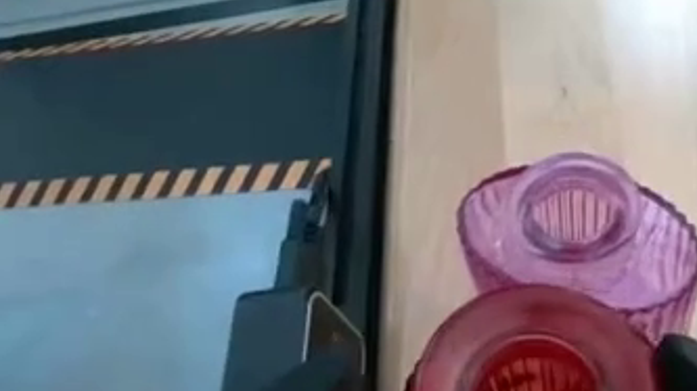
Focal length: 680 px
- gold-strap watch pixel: not found
- ribbed pink vase pixel: (x=578, y=228)
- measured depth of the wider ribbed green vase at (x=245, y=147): can't see any wider ribbed green vase
